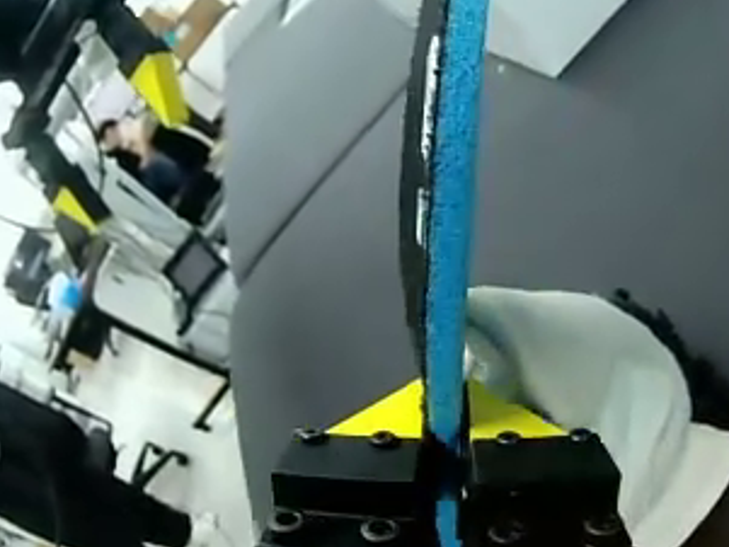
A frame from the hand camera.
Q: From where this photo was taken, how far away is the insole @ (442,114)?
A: 7.3 cm.
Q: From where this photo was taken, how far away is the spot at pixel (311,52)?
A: 83.3 cm.
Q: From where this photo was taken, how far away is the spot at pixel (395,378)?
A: 31.7 cm.
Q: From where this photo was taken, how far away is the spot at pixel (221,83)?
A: 424.0 cm.
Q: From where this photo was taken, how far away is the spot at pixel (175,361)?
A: 283.6 cm.
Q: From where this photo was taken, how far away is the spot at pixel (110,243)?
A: 213.4 cm.
